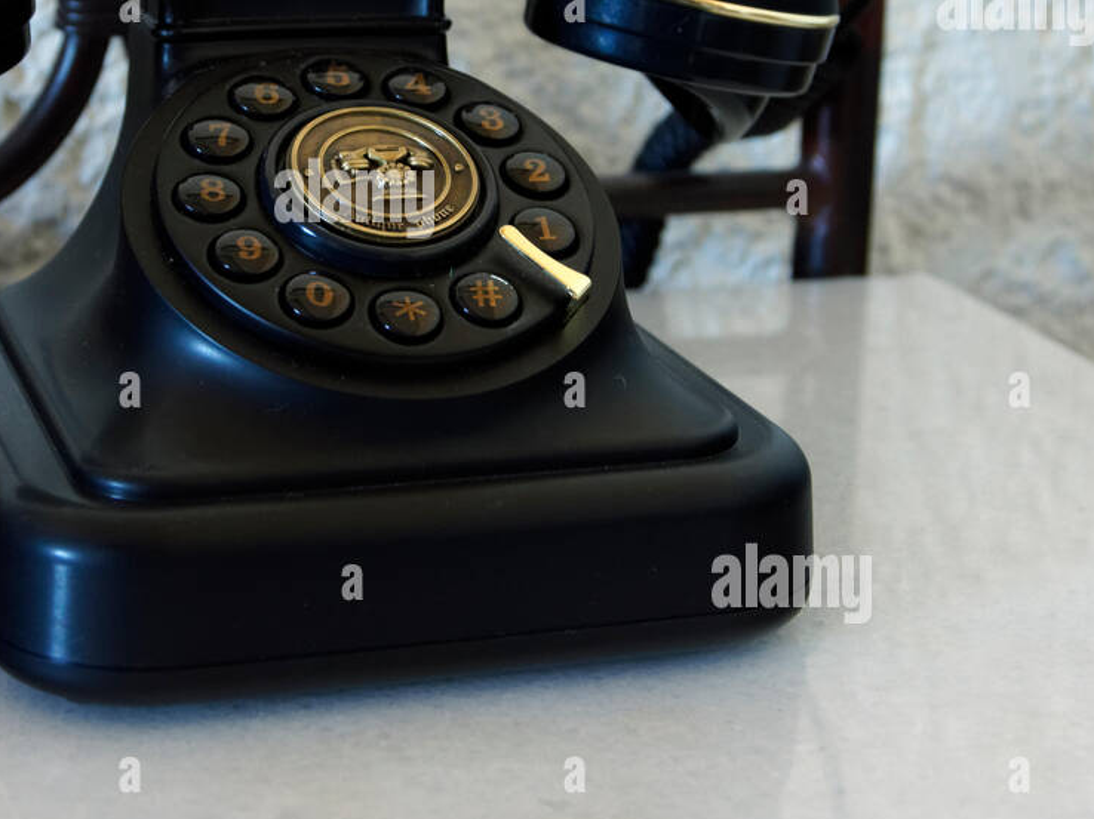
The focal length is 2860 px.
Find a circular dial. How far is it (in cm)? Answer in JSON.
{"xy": [372, 208], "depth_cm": 57.0}
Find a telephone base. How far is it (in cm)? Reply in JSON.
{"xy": [329, 551], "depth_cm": 52.8}
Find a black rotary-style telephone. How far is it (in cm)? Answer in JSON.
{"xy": [307, 176], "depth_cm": 57.5}
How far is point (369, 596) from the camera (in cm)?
53.2
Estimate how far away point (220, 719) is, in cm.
53.5
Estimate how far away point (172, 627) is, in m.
0.52
